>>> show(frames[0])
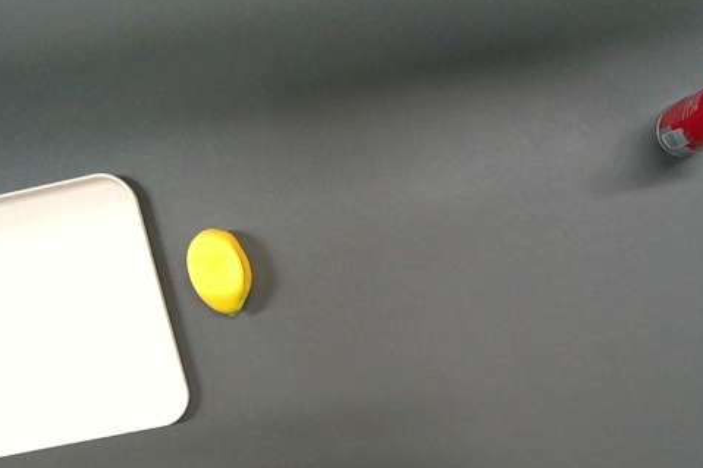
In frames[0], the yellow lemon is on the left.
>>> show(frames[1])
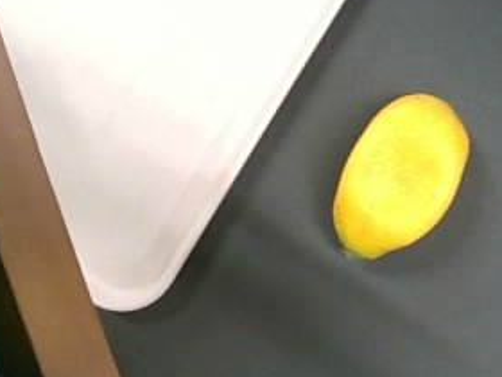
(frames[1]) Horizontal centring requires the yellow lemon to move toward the left.
